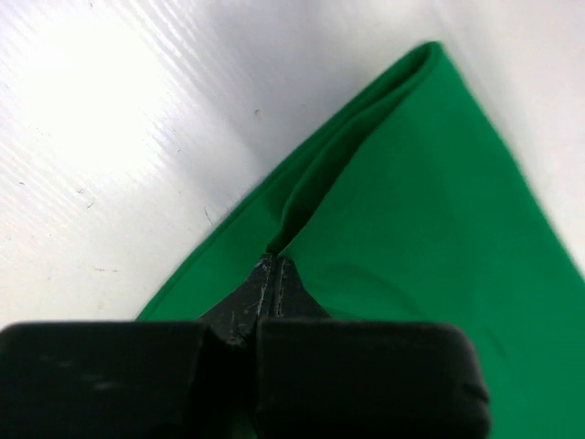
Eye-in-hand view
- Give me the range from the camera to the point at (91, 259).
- Approximately 7.5 in.
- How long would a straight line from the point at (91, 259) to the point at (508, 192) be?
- Approximately 8.6 in.
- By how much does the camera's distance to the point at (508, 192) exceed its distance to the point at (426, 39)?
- Approximately 1.3 in.
